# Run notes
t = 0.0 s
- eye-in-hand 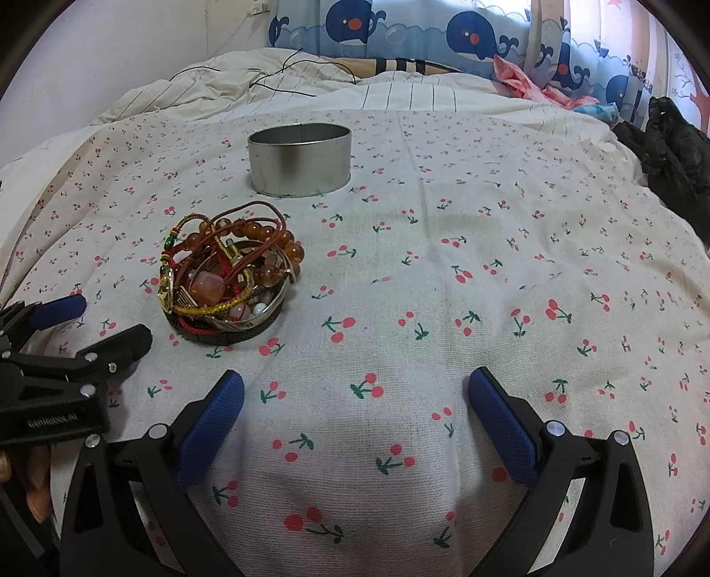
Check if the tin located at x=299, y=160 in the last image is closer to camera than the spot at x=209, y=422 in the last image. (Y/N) N.
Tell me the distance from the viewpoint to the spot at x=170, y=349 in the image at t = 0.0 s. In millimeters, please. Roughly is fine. 119 millimetres.
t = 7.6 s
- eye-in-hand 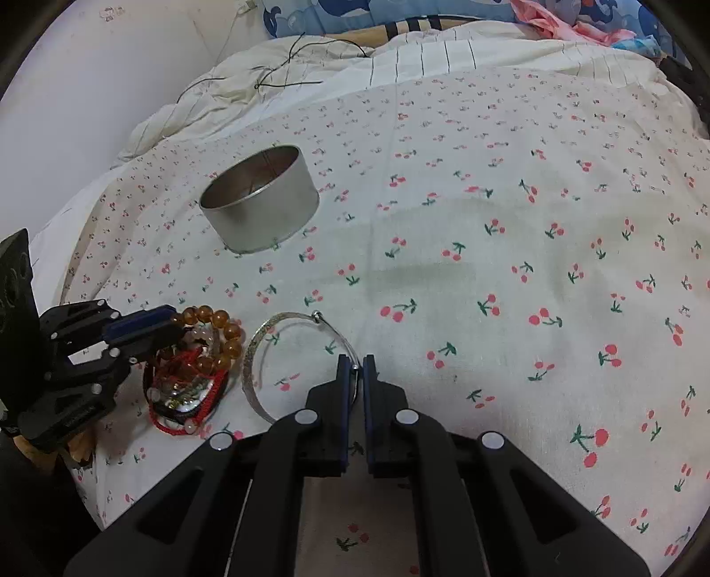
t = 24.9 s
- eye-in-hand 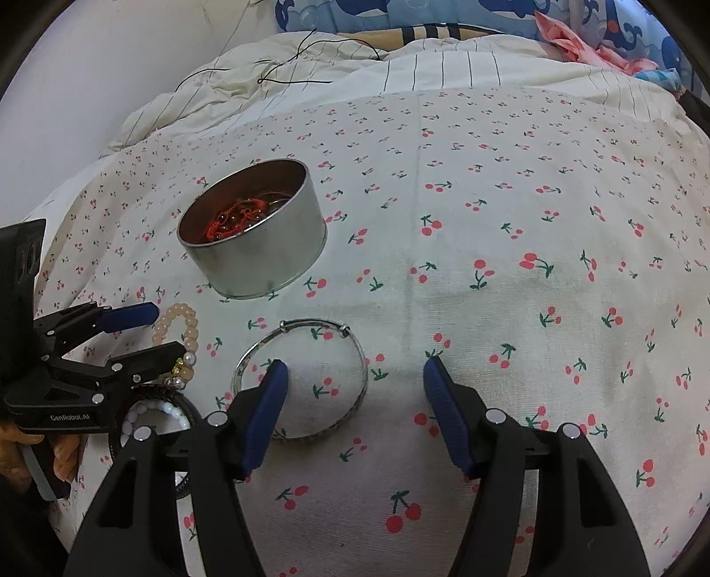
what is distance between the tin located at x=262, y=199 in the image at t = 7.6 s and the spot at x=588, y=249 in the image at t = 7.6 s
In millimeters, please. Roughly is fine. 213 millimetres.
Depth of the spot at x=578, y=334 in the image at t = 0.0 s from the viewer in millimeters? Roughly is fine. 104 millimetres.
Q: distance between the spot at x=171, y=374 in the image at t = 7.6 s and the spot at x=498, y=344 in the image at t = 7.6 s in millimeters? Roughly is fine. 198 millimetres.
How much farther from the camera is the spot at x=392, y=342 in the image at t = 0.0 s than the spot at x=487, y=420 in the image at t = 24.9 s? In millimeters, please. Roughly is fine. 41 millimetres.
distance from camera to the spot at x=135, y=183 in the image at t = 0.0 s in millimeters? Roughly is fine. 268 millimetres.
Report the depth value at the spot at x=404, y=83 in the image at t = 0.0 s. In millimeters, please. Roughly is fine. 534 millimetres.
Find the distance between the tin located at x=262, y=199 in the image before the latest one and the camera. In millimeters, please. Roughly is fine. 178 millimetres.
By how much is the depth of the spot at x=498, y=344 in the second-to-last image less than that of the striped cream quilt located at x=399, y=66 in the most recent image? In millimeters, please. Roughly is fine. 282 millimetres.
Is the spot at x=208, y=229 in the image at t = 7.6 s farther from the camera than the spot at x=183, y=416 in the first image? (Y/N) Y.
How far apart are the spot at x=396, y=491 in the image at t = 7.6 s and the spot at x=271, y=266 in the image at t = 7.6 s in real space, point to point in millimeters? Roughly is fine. 159 millimetres.
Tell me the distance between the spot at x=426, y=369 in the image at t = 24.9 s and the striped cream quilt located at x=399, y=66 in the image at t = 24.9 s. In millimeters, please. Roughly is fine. 570 millimetres.
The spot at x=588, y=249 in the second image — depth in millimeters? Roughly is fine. 111 millimetres.
